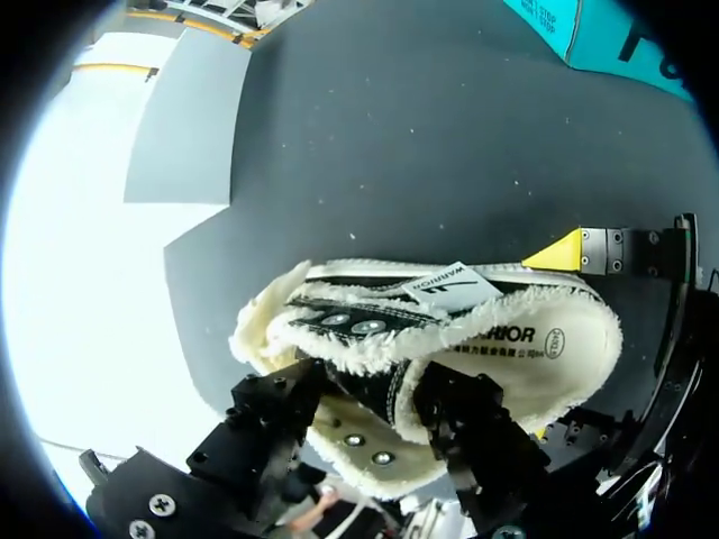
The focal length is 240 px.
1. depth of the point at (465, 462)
4.7 cm.
